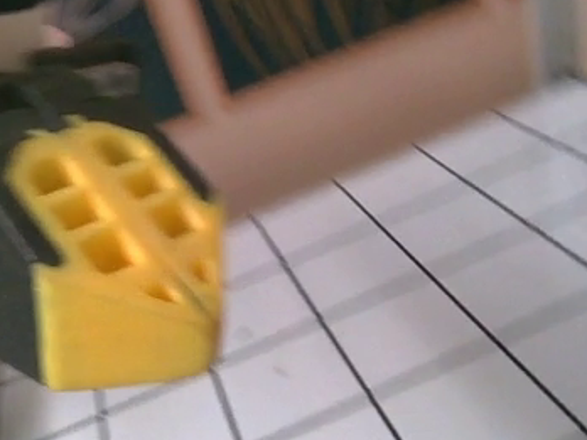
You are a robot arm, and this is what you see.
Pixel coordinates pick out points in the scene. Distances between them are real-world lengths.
[request] Please estimate how far point (48,54) lies from point (10,351).
[reply] approximately 8.3 cm
[request] Which has the larger depth value, point (10,351) or point (479,176)?
[reply] point (479,176)
[request] Ranking point (383,221) and point (80,422) by distance from the camera, which comes out farther?
[reply] point (383,221)
[request] Measure how much further back point (272,260) is relative to point (253,380).
[reply] approximately 13.5 cm
[request] Point (48,54) closer than 27 cm to the lens? (yes/no)
[reply] yes
[request] How far does point (253,380) sit from point (80,422)?
[reply] approximately 15.2 cm
